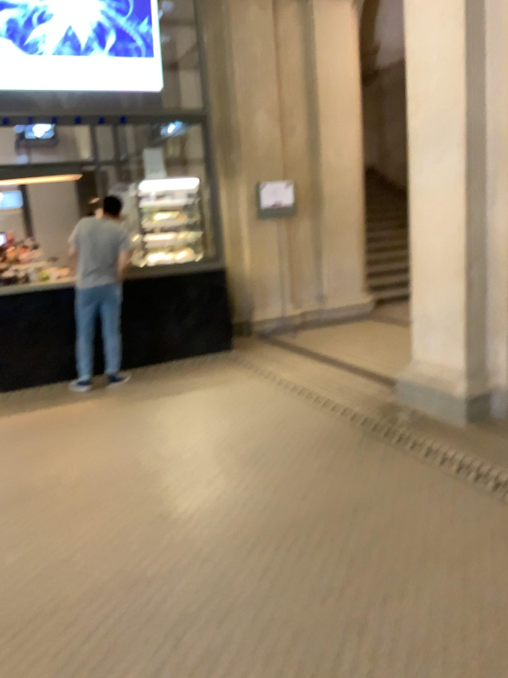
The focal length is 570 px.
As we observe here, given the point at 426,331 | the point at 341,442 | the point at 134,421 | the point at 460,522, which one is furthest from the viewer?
the point at 134,421

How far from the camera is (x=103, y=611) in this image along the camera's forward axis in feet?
7.25

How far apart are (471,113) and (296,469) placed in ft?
8.00

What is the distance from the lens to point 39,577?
246cm

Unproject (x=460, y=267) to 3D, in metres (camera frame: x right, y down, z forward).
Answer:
(1.34, -0.45, 3.71)

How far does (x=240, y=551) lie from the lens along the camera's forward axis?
8.36ft

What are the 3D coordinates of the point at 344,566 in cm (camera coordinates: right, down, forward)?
(37, 96, 238)

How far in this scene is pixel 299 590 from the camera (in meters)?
2.25

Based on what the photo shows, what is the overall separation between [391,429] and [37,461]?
2.34 metres

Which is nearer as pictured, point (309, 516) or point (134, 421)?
point (309, 516)

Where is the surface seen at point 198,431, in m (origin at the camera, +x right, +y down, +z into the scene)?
(-0.40, 0.67, 4.03)

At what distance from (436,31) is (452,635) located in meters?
3.30

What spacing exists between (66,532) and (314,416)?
1.96 meters

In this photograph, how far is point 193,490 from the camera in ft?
10.3

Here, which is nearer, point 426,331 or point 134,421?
point 426,331

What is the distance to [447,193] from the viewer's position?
372 cm

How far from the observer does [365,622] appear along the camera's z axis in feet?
6.72

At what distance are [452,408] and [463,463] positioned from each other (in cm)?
72

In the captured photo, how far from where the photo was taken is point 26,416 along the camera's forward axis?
4660 mm

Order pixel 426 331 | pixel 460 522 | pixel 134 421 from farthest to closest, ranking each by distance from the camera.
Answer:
pixel 134 421 → pixel 426 331 → pixel 460 522

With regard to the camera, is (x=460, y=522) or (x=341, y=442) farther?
(x=341, y=442)

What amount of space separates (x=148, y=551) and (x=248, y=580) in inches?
20.8

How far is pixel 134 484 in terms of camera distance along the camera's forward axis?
3.27 meters
